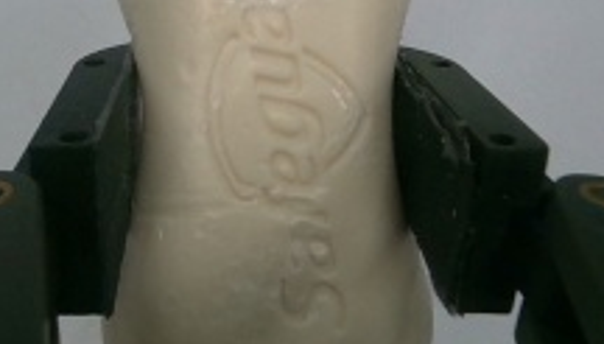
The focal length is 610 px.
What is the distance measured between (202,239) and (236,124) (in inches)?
0.61

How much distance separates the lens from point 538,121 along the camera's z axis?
0.196 meters

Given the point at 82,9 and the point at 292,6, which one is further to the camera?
the point at 82,9

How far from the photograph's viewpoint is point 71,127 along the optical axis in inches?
2.84

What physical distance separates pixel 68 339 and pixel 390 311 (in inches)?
4.46

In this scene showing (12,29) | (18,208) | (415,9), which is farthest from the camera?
(415,9)

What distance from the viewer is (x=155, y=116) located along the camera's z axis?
0.082 metres

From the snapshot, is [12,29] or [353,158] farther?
[12,29]

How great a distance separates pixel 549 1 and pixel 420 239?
0.145 m

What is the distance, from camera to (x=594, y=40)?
0.203 meters

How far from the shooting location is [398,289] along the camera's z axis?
87mm

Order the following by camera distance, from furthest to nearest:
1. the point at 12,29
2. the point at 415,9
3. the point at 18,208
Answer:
the point at 415,9 > the point at 12,29 > the point at 18,208

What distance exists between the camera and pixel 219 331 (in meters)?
0.080

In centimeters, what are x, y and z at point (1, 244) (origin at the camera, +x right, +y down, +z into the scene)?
(-3.1, 0.8, 6.1)

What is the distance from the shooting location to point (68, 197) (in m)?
0.071

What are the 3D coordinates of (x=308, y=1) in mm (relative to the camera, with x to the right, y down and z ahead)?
(1, -23, 79)

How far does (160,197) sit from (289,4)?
0.102 feet

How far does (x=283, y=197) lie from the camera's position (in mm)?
80

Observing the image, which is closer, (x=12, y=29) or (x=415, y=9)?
(x=12, y=29)

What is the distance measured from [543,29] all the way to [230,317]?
6.36 inches

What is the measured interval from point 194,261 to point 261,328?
0.040ft

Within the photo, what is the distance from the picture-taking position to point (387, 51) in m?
0.087

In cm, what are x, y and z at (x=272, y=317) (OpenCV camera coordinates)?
(-0.4, 1.9, 8.1)
